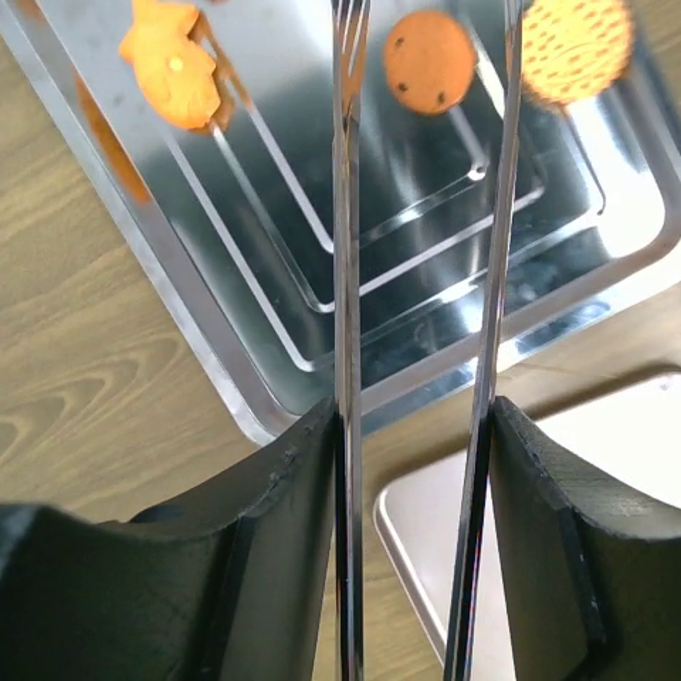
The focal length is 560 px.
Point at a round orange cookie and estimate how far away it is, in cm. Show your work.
Position in the image: (430, 60)
Edge pixels: (383, 63), (477, 63)
Span in pixels = 477 - 383 = 94 px
Physical span ~ 4.3 cm
Depth = focal length * physical span / span in pixels = 560 * 4.3 / 94 = 25.6 cm
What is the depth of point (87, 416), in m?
0.311
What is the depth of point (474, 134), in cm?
26.7
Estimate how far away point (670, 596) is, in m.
0.047
